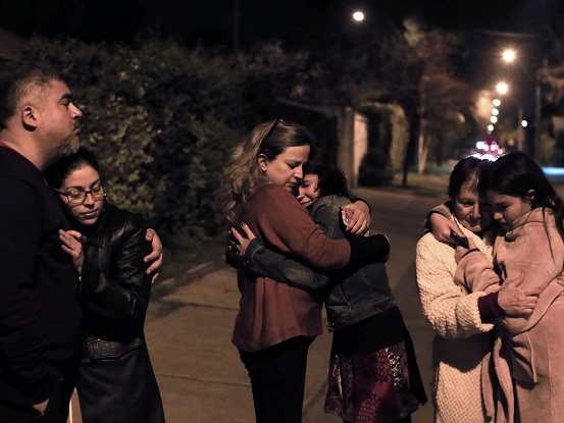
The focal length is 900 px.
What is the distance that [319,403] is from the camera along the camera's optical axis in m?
5.97

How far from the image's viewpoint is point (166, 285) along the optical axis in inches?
380

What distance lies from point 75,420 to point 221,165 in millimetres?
9381

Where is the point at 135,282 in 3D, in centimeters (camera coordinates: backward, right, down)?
(-330, -54, 26)

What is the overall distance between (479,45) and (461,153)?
16665 mm

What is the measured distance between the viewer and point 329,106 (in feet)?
84.0

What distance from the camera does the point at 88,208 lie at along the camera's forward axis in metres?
3.23

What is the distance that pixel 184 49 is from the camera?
41.9ft

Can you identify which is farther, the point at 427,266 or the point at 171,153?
the point at 171,153

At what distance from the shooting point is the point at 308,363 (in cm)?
696

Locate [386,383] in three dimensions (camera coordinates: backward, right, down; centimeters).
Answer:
(-370, 43, 71)

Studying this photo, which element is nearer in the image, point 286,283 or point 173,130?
point 286,283

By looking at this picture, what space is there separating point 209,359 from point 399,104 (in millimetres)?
30691

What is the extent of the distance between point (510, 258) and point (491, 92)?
235 feet

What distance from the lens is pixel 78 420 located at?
341 centimetres

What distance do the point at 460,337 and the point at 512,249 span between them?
0.39m

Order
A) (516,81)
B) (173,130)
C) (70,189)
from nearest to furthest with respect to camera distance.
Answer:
(70,189), (173,130), (516,81)

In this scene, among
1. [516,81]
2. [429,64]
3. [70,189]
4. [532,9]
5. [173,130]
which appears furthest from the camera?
[516,81]

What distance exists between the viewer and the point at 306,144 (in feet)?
12.3

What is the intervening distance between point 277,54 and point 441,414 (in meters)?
31.9

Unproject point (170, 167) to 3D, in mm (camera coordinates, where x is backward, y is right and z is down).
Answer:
(-11505, -1420, -560)

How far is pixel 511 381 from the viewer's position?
3.45 meters

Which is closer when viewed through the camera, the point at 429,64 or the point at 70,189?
the point at 70,189
